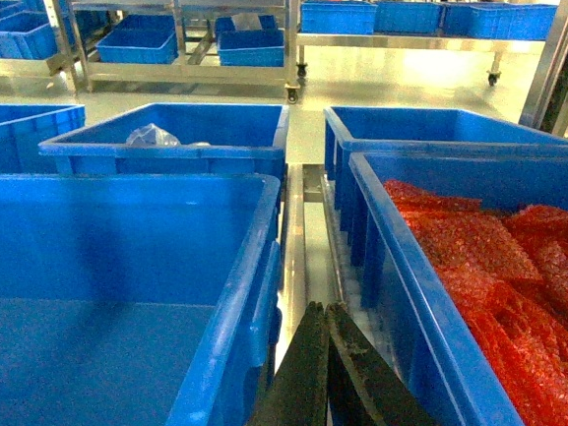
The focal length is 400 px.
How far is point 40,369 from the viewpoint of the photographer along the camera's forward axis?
385 millimetres

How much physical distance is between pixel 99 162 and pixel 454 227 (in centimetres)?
48.3

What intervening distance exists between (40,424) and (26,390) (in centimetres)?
4.8

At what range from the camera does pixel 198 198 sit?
0.404m

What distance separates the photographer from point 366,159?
0.539 meters

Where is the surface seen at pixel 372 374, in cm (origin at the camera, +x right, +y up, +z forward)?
(1.7, -3.0, 7.2)

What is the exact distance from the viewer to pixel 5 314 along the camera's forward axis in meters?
0.454

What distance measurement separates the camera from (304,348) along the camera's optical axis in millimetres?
78

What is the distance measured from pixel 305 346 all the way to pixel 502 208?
1.867ft

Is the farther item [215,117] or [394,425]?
[215,117]

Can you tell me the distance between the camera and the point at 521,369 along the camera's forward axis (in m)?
0.242

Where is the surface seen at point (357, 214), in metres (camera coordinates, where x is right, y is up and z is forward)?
(0.100, -0.003, 0.532)

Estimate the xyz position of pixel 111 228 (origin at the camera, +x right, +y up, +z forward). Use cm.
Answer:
(-18.7, -1.7, 42.8)

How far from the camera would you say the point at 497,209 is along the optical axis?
551 mm

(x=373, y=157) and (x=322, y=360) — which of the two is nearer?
(x=322, y=360)

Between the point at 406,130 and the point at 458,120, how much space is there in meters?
0.132

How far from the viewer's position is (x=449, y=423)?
7.84 inches

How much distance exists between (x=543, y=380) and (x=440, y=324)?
92mm

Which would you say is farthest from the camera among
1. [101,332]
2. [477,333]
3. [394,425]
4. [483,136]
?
[483,136]

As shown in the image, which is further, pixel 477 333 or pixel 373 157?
pixel 373 157

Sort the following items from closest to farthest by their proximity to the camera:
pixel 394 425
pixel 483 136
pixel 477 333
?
pixel 394 425
pixel 477 333
pixel 483 136

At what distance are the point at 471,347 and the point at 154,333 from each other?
1.105ft

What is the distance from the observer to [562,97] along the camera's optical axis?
2.406 feet
